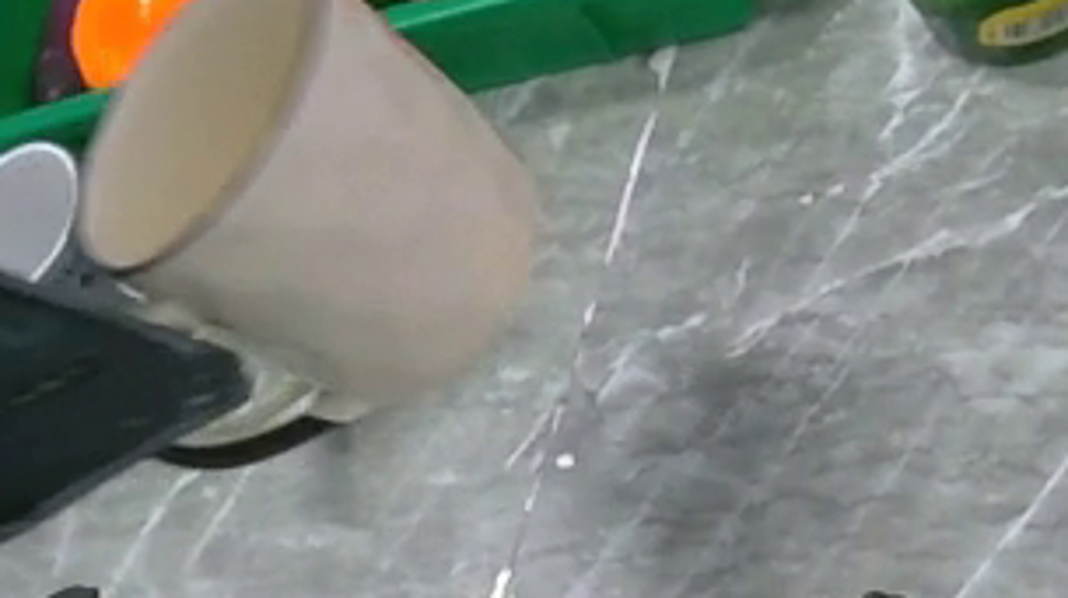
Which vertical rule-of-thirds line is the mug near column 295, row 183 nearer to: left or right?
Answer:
left
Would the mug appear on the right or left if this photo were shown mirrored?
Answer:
right
